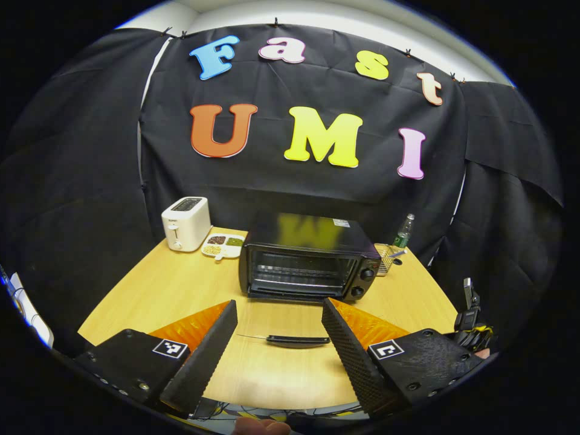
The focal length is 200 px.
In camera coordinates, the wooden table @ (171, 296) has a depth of 39.1cm.
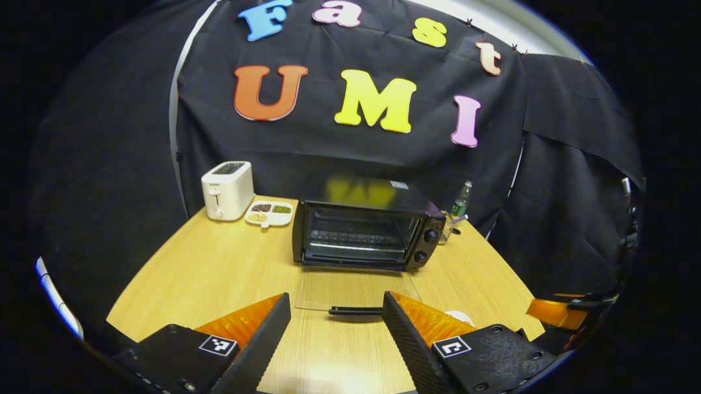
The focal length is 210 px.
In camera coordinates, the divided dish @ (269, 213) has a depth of 60.5cm.
